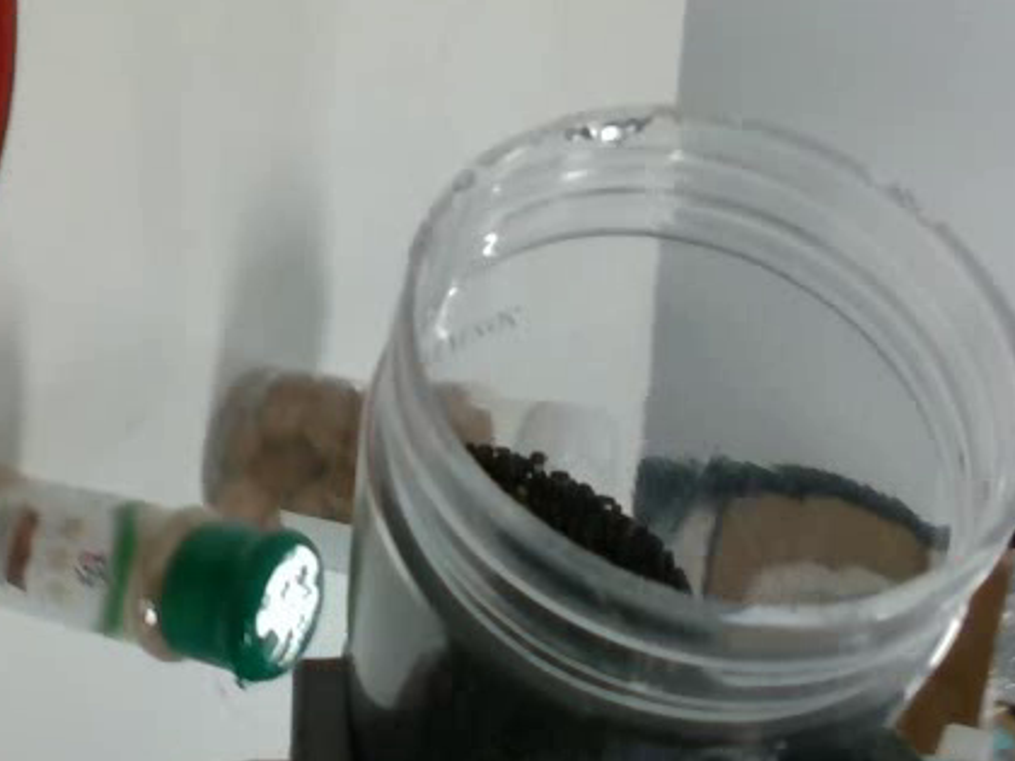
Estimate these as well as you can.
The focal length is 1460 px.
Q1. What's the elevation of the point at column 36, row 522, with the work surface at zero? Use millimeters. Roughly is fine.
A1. 37 millimeters

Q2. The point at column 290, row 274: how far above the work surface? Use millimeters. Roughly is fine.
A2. 0 millimeters

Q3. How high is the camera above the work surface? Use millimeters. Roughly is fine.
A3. 272 millimeters

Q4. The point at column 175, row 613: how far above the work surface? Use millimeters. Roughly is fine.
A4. 82 millimeters

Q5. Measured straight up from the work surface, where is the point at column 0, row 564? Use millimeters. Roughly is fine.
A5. 30 millimeters

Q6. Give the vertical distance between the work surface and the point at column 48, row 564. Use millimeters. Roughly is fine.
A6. 45 millimeters

